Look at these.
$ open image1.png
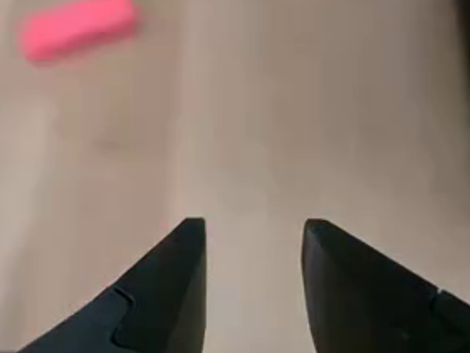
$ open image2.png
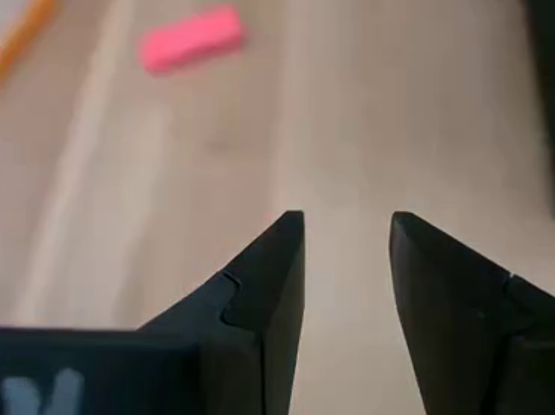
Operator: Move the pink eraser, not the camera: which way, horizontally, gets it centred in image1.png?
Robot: right
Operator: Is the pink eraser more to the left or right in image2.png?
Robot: left
